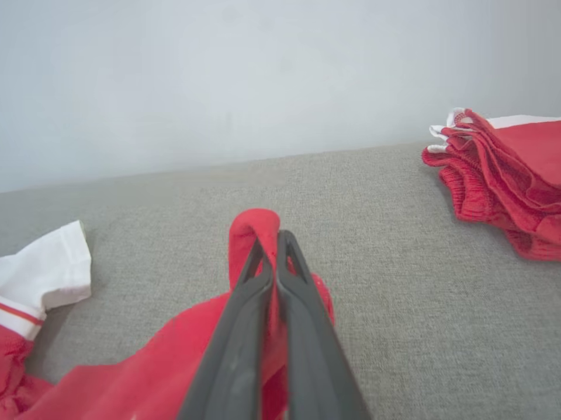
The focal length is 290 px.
The photo places pixel (489,93) at a depth of 406 mm.
The estimated depth of pixel (541,183) from the camera is 163 mm.
The range from the camera to pixel (21,61) is 458 mm.
The distance between the lens and pixel (412,391) is 136 mm.
Pixel (29,303) lies at roughly 202 mm from the camera.
Seen from the camera, of pixel (4,23) and pixel (177,281) the further one is pixel (4,23).
Going straight from pixel (21,61) to pixel (541,183) covers 677 mm.
